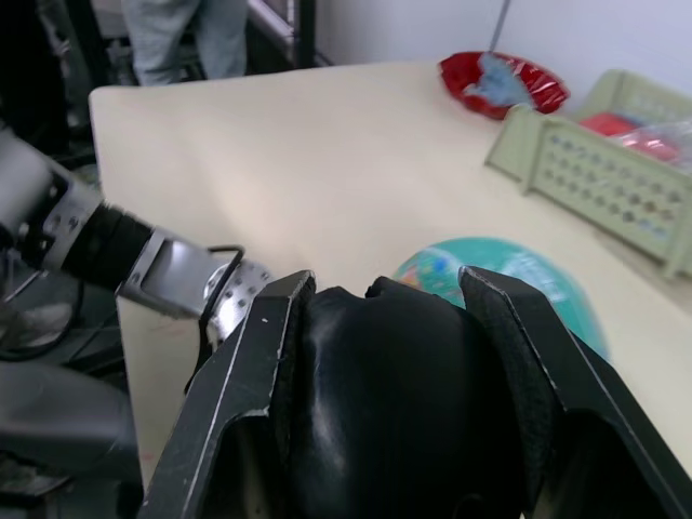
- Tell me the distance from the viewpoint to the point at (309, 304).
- roughly 8.8 centimeters
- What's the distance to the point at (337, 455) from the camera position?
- roughly 6.3 centimeters
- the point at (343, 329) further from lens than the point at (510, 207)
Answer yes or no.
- no
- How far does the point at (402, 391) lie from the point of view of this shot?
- roughly 6.9 centimeters
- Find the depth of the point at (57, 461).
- roughly 47.5 centimeters
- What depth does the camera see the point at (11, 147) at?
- roughly 28.1 centimeters
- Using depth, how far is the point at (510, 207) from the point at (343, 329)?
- roughly 54.5 centimeters
